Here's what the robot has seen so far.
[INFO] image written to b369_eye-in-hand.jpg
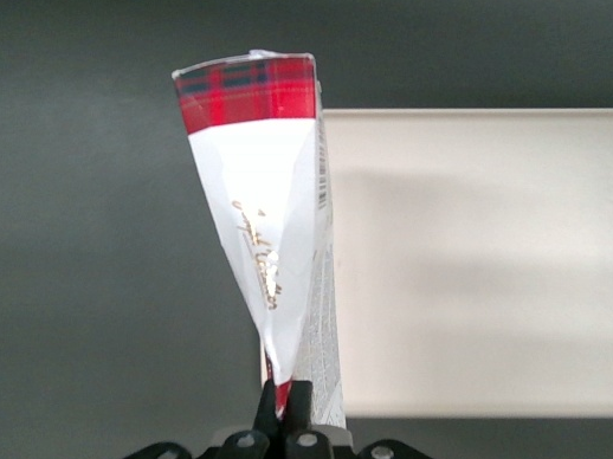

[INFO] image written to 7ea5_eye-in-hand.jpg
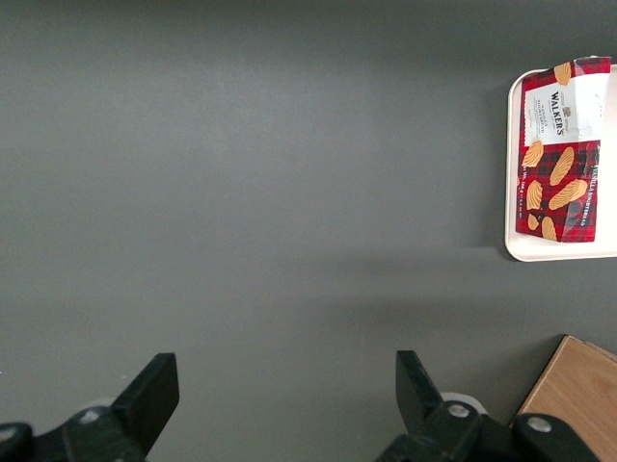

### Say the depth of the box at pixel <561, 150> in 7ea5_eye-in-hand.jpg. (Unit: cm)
45.2 centimeters

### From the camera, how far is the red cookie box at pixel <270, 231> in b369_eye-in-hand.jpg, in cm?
13.5 centimeters

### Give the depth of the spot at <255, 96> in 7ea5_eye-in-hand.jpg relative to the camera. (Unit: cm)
51.8 centimeters

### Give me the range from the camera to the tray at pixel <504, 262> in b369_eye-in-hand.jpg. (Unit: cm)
39.4 centimeters

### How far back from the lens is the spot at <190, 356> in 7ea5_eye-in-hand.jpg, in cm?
58.4 centimeters

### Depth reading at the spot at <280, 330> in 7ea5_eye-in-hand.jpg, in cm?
57.5 centimeters

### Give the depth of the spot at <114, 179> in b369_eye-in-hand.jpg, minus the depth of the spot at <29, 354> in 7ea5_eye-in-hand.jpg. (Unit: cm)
-18.1 centimeters

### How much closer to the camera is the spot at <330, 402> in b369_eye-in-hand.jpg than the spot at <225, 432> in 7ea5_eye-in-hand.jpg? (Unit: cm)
43.0 centimeters

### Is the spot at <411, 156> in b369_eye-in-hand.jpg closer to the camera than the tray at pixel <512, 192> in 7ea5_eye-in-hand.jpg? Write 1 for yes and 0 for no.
1

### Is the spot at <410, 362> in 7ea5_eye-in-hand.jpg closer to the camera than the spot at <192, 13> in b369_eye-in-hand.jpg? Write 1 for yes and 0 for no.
1

